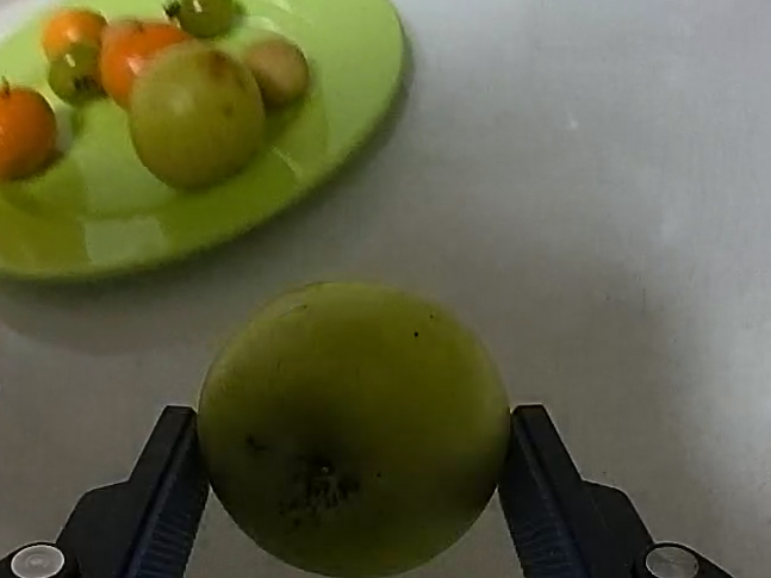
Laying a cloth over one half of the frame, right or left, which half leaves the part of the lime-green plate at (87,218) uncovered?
Right
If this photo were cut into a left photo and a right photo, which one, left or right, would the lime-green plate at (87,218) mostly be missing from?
Right
